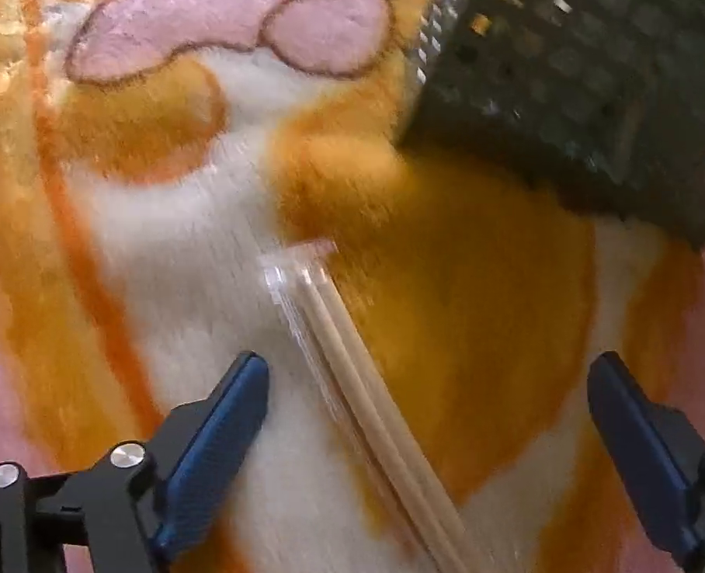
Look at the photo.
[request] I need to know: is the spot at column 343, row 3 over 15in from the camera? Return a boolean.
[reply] False
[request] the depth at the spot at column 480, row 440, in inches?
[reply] 4.9in.
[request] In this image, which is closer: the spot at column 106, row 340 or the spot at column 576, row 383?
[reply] The spot at column 106, row 340.
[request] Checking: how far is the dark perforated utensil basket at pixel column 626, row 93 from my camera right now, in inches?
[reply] 5.3in.
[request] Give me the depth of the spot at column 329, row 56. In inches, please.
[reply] 6.9in.
